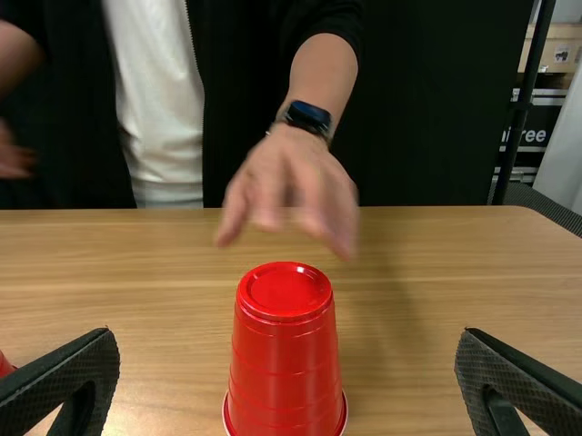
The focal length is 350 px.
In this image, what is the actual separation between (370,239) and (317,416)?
34.0 cm

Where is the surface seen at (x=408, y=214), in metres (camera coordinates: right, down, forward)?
(0.215, -0.008, 0.615)

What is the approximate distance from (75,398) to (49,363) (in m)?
0.017

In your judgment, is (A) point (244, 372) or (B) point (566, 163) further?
(B) point (566, 163)

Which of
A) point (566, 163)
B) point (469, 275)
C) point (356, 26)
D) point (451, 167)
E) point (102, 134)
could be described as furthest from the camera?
point (566, 163)

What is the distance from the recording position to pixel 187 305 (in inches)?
15.45

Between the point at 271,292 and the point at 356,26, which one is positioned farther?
the point at 356,26

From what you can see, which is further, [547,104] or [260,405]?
[547,104]

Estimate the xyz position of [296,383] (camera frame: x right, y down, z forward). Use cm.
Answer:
(0.7, 10.0, 21.4)

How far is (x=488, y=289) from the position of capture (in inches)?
16.49

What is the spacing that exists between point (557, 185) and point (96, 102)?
8.023 feet

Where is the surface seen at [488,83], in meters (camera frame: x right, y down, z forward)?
(0.441, -0.296, 0.756)

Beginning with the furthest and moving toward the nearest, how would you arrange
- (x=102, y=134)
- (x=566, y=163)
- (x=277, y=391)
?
1. (x=566, y=163)
2. (x=102, y=134)
3. (x=277, y=391)

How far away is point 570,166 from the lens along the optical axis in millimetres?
2012

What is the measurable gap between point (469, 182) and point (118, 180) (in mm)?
783

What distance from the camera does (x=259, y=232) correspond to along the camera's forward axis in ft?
1.816

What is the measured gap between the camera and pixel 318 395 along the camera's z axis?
0.222m

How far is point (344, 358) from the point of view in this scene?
0.322 m

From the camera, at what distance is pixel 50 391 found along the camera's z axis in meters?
0.070

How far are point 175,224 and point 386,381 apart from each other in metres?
0.411

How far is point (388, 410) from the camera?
274 mm

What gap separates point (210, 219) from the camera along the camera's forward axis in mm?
600

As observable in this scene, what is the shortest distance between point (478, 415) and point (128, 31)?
657 millimetres
